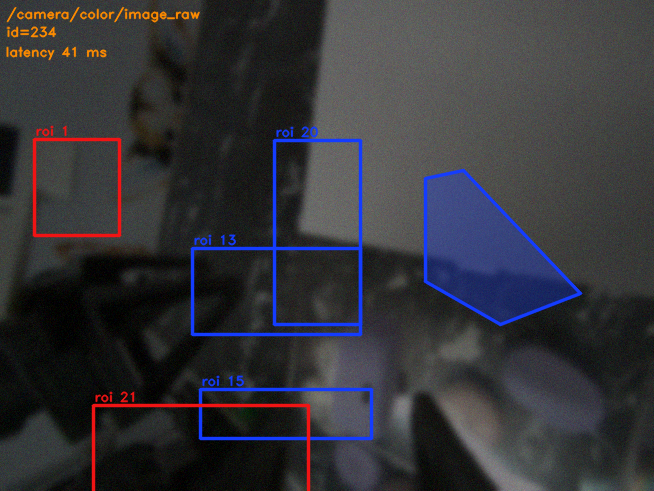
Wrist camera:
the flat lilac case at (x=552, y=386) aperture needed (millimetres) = 42
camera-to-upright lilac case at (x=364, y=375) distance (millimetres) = 168
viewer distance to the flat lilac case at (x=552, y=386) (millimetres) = 188
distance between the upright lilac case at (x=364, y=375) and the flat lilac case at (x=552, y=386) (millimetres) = 130
